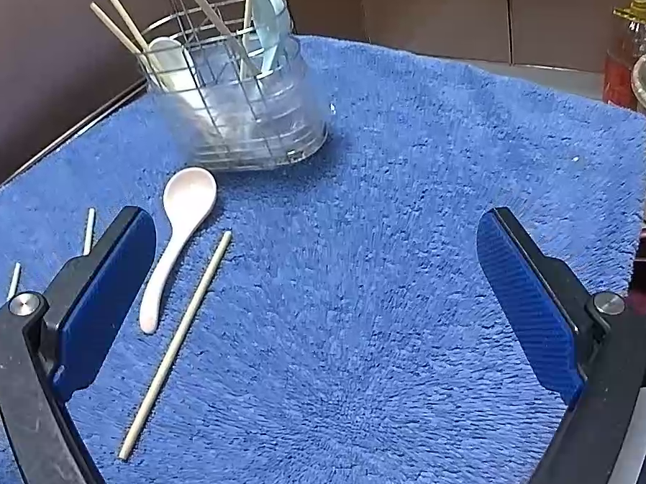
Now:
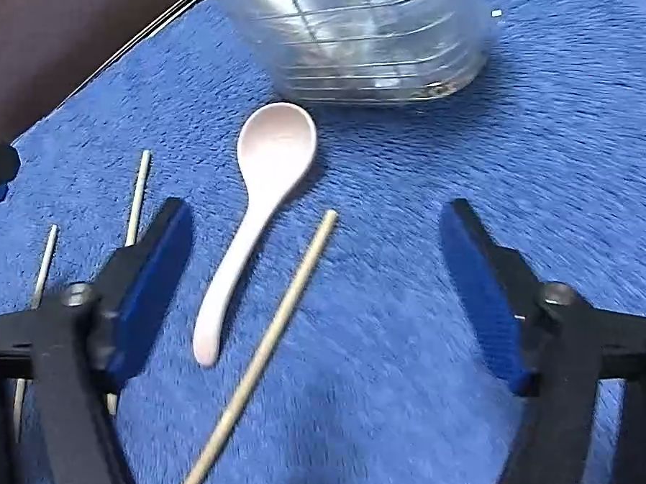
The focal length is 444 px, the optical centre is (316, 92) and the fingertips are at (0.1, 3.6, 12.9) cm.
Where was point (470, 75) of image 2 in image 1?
[315, 146]
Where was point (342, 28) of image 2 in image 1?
[232, 116]
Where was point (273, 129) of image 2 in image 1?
[187, 183]
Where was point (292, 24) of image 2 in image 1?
[200, 115]
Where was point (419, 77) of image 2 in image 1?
[281, 148]
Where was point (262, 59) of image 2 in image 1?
[178, 141]
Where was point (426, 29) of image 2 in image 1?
[283, 116]
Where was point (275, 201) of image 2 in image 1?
[190, 230]
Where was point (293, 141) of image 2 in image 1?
[201, 189]
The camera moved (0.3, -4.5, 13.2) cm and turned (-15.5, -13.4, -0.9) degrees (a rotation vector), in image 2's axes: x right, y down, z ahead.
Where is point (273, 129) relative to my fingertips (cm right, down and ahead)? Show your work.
Match in image 1: (187, 183)
Lens distortion: too large to triangulate
Estimated depth ≈ 25.3 cm
Right of the camera = (x - centre x) · depth / focal length = (273 - 316) · 25.3 / 444 = -2.5 cm
Down from the camera = (y - centre y) · depth / focal length = (129 - 92) · 25.3 / 444 = 2.1 cm
Offset = (right, down, depth) - fingertips = (-2.5, 2.1, 25.3) - (0.1, 3.6, 12.9) = (-2.6, -1.5, 12.4) cm
Between the fingers? no
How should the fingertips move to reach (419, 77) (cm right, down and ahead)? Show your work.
Match in image 1: (281, 148)
Lens distortion: small
Without the rotation = (281, 148) rotated by (15.5, 13.4, 0.9) degrees = (386, 27)
Parallax in y = 27 - 77 = -50 px
Pixels from centre = 27 - 92 = -65 px
Depth = (focal length · move down - pixels from centre · move ahead) / parallax = (444 · (-4.5) - (-65) · 13.2) / (-50) = (-1998 - (-858)) / (-50) = -1140 / (-50) = 22.8 cm
Right of the camera = (x - centre x) · depth / focal length = (419 - 316) · 22.8 / 444 = 5.3 cm
Down from the camera = (y - centre y) · depth / focal length = (77 - 92) · 22.8 / 444 = -0.8 cm
Offset = (right, down, depth) - fingertips = (5.3, -0.8, 22.8) - (0.1, 3.6, 12.9) = (5.2, -4.4, 9.9) cm
Between the fingers? no
